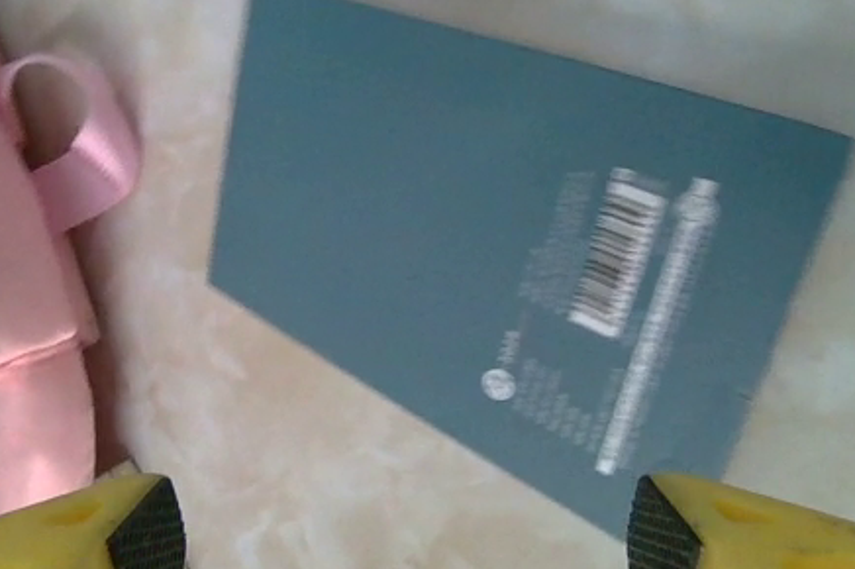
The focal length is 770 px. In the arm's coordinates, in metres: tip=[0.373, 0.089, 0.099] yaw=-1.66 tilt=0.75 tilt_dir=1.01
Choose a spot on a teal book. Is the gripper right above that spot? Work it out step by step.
Teal book: at (520, 252)
Spot straight below the gripper: (644, 363)
Error right in the image ~ -0.027 m
Error up in the image ~ 0.019 m
Image right, in the arm's axes = (cos(yaw), sin(yaw)) = (cos(-1.66), sin(-1.66)) = (-0.089, -0.996)
Image up, in the arm's axes = (-sin(yaw), cos(yaw)) = (0.996, -0.089)
Move = error right * image right + error up * image up = -0.027 * (-0.089, -0.996) + 0.019 * (0.996, -0.089) = (0.021, 0.025) m
New position = tip + move = (0.373, 0.089) + (0.021, 0.025) = (0.394, 0.114) m
Distance to move = sqrt(0.021**2 + 0.025**2) = 0.033 m
Lined up (within 0.02 m)? 0.033 >= 0.02, so no
